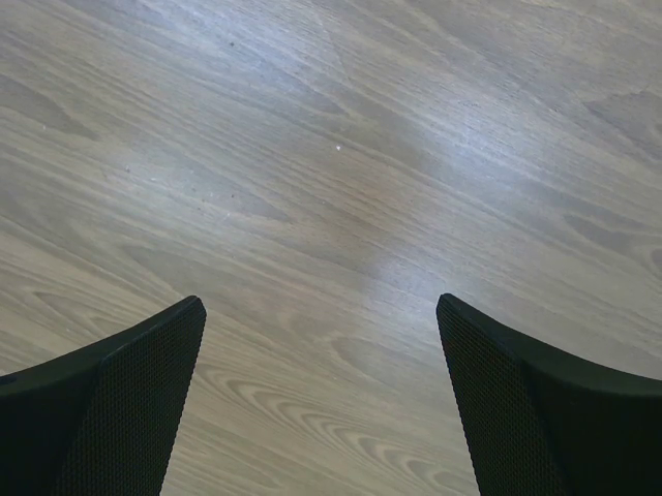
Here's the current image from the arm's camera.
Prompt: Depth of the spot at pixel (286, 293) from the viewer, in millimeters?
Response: Approximately 272 mm

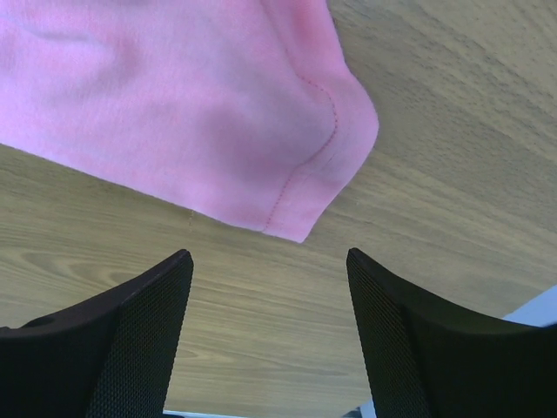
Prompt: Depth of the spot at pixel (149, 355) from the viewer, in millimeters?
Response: Approximately 102 mm

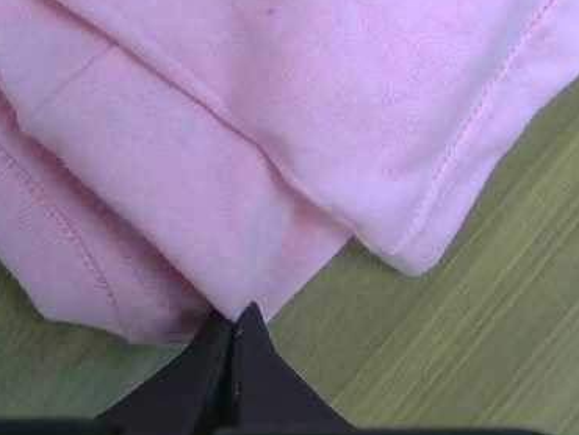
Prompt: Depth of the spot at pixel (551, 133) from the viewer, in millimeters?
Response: Approximately 176 mm

